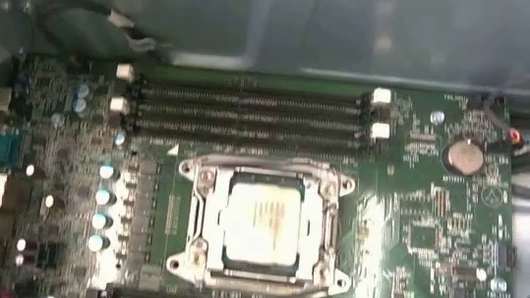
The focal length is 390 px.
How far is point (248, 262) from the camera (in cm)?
21.7
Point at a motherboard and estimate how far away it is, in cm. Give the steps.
Pixel: (329, 214)
Edges: (15, 232), (510, 232)
Apparent size = 510 - 15 = 495 px
Real size ~ 29.0 cm
Distance = focal length * real size / apparent size = 390 * 29.0 / 495 = 22.8 cm
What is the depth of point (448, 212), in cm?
22.6
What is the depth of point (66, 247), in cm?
22.6
